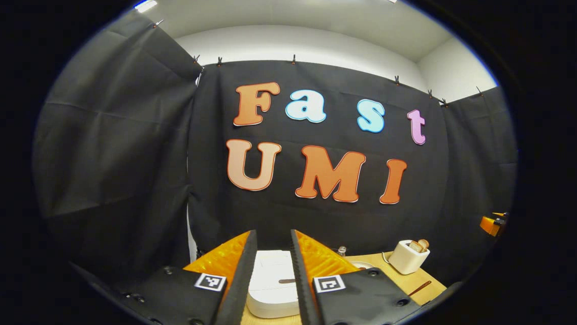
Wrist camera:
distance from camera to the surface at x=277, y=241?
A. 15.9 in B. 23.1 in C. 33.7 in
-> C.
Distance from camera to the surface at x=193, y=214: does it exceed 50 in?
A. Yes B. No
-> B.
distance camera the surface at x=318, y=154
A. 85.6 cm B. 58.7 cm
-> A.
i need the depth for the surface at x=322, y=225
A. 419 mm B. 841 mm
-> B.
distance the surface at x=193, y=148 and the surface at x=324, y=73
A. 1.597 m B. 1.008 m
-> B.
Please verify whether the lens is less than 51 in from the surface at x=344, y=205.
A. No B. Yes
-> B.
